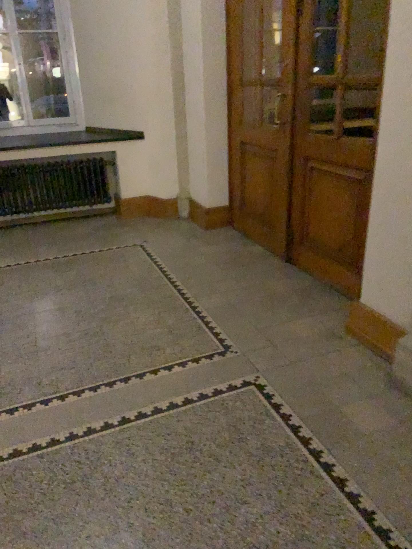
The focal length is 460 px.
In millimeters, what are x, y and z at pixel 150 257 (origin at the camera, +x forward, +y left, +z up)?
(4066, 488, 99)

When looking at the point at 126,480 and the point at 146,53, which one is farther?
the point at 146,53

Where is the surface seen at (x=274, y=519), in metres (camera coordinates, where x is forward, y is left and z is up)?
(1.63, -0.25, -0.90)

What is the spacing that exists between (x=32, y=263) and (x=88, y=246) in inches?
22.7

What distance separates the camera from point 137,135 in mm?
4957

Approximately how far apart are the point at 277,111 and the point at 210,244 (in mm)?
1354

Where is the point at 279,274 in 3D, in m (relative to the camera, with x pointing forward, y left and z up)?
(3.64, -0.59, -0.05)

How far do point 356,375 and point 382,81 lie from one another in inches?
57.8

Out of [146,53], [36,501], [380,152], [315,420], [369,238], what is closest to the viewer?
[36,501]

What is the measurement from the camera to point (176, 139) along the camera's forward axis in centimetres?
490

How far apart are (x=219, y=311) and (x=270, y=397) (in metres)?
0.94

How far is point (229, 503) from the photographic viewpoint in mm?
1711

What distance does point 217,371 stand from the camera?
2.49 meters

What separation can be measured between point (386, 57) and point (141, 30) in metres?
3.18

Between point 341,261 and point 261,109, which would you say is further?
point 261,109

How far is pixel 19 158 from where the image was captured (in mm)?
4840

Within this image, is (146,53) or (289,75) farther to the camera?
(146,53)

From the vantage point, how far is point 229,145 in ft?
14.8

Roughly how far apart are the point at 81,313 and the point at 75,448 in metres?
1.28

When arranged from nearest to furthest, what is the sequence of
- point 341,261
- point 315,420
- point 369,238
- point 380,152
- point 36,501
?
point 36,501 < point 315,420 < point 380,152 < point 369,238 < point 341,261

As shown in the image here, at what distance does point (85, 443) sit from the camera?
2020mm

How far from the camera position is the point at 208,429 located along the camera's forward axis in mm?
2078

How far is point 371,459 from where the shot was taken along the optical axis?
6.13 feet
